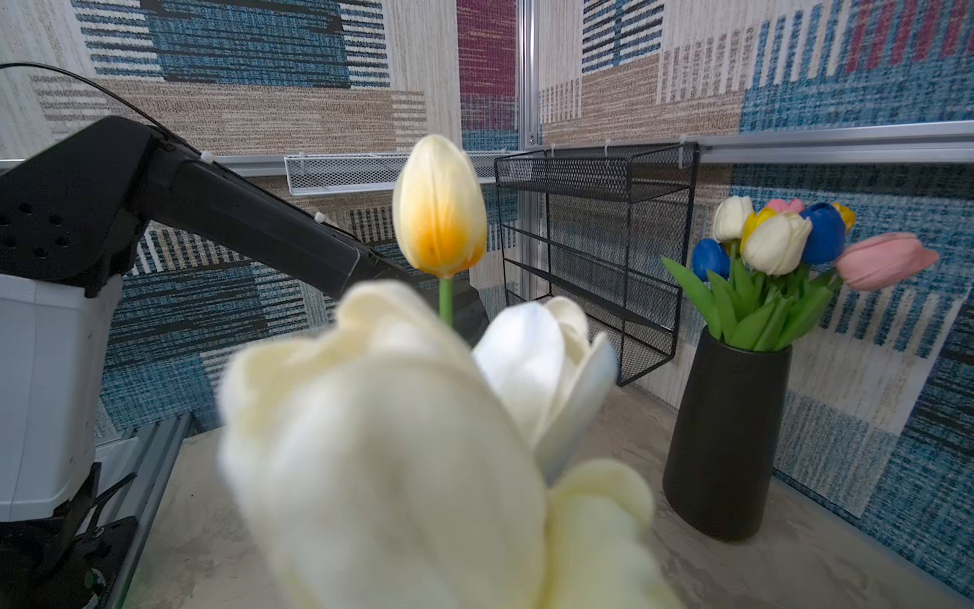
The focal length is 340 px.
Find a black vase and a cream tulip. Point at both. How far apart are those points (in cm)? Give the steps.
Black vase: pixel (728, 419), depth ≈ 33.8 cm
Cream tulip: pixel (732, 214), depth ≈ 32.6 cm
Difference across the image ≈ 18.7 cm
Depth difference = 33.8 − 32.6 = 1.2 cm
Total distance = √(difference across the image² + depth difference²) = √(18.7² + 1.2²) = 18.7 cm
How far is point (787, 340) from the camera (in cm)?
30.4
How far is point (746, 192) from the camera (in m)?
0.444
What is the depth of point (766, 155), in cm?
37.6
